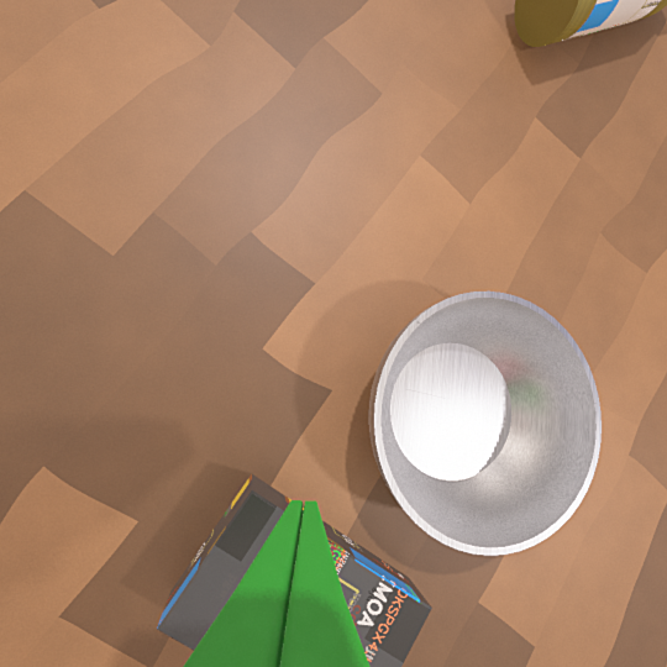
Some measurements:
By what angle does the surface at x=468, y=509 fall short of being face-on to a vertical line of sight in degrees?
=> 55
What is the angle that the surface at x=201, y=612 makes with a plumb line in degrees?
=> 90
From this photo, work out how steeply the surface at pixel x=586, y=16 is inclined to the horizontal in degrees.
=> 73
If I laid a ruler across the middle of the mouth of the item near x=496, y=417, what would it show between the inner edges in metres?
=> 0.103
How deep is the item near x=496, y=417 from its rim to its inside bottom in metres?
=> 0.034
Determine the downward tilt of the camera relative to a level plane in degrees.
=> 76
